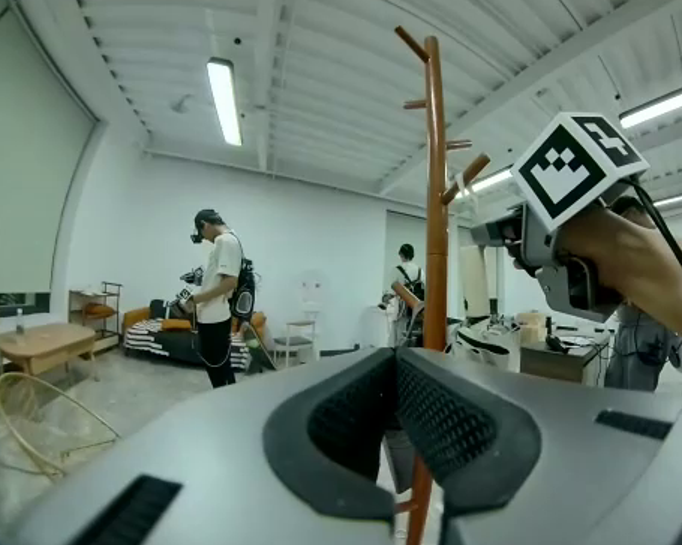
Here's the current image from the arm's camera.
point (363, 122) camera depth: 9 ft
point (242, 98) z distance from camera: 8 ft
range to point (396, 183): 13 ft
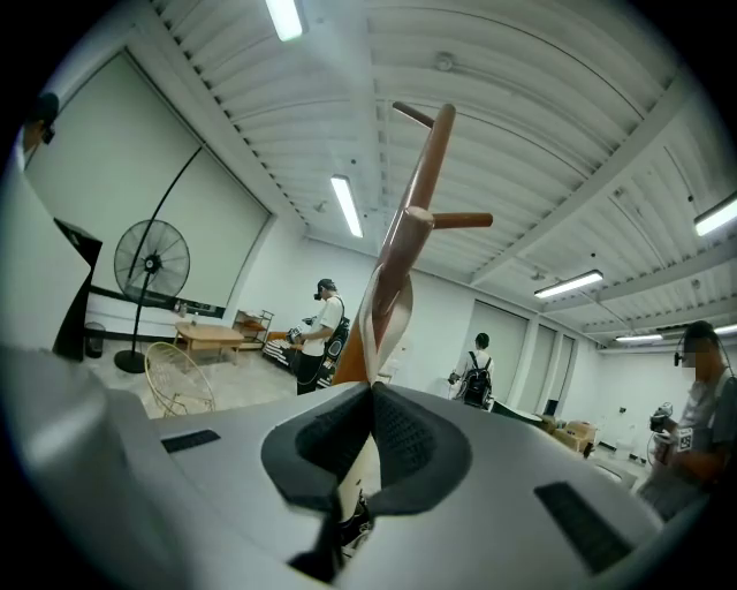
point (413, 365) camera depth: 13 ft
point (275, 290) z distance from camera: 14 ft
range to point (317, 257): 15 ft
